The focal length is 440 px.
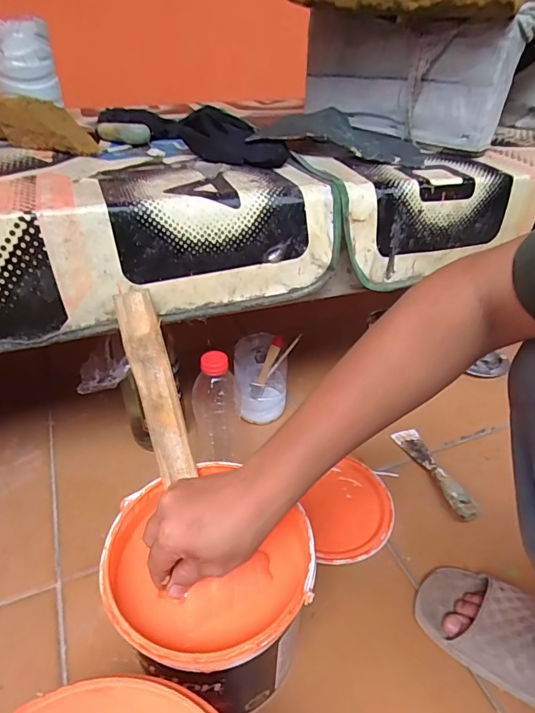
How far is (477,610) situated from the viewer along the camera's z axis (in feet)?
1.560

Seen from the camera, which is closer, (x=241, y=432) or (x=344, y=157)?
(x=344, y=157)

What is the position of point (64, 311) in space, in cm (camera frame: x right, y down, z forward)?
(-20.1, -4.4, 43.6)

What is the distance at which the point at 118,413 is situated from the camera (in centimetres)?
71.7

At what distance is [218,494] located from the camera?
1.026ft

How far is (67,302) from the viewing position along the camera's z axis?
1.423ft

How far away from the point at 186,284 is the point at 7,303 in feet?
0.556

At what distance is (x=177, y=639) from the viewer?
0.343m

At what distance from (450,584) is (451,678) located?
0.096 m

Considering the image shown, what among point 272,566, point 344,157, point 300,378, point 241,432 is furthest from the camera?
point 300,378

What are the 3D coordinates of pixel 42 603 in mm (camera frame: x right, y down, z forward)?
(-264, 292, 504)

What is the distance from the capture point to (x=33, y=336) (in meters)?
0.438

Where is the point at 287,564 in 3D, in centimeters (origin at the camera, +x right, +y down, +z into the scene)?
(1.8, 19.3, 40.0)

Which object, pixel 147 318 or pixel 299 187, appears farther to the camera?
pixel 299 187

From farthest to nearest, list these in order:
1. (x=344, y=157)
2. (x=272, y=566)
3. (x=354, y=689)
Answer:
(x=344, y=157) > (x=354, y=689) > (x=272, y=566)

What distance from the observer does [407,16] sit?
1.899ft

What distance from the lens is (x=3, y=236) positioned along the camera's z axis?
1.292 ft

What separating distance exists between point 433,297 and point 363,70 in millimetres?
525

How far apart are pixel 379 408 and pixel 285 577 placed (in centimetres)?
19.4

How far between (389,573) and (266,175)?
1.638 ft

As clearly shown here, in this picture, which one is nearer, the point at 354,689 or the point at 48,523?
the point at 354,689

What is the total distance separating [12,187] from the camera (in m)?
0.442

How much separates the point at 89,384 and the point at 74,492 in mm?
171
